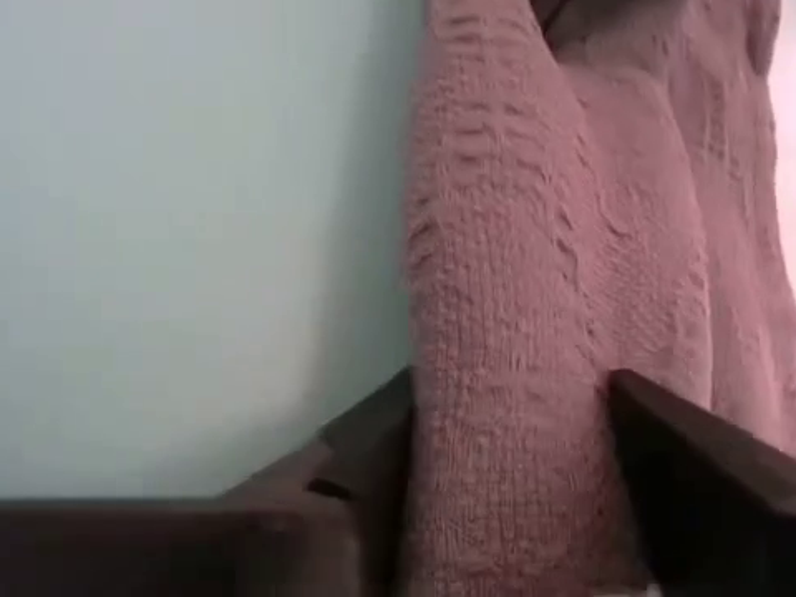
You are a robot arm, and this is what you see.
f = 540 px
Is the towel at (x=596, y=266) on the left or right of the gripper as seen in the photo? right
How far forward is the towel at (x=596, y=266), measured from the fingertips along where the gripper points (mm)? 7
